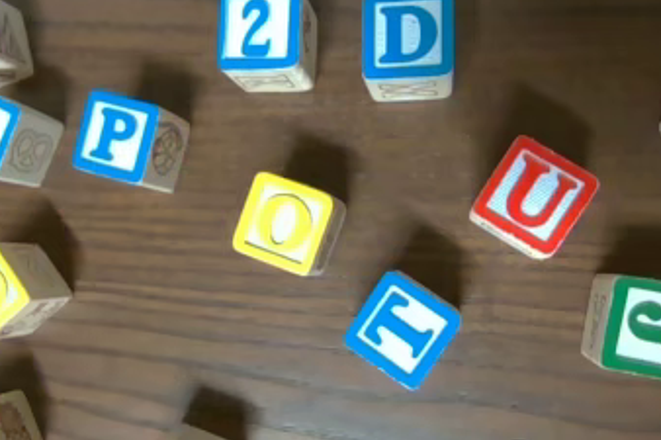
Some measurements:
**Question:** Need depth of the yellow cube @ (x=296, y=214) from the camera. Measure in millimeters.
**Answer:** About 221 mm from the camera.

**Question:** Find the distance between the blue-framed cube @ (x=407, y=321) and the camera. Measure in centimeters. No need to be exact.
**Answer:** I'd estimate 21 cm.

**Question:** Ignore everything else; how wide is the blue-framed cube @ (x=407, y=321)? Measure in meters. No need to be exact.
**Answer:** About 0.03 m, judging by the image.

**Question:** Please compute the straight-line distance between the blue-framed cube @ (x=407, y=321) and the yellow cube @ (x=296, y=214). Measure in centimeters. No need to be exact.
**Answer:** Approximately 5 cm.

